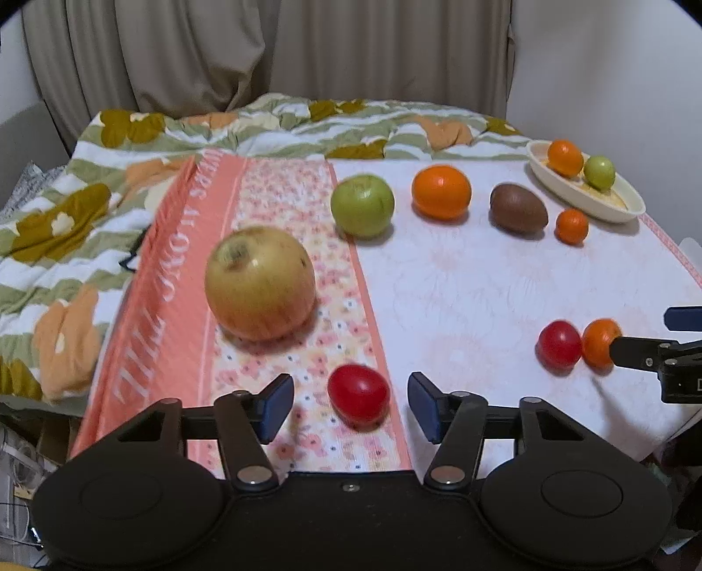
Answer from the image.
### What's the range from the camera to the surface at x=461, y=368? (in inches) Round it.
The camera is 8 in from the surface at x=461, y=368.

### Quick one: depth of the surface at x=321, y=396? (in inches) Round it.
It's about 7 in away.

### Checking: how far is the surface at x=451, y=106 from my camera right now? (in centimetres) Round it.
Roughly 135 cm from the viewpoint.

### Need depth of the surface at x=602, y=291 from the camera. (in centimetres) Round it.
Depth: 24 cm.

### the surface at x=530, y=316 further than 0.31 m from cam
nope

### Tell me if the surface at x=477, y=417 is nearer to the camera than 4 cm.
nope

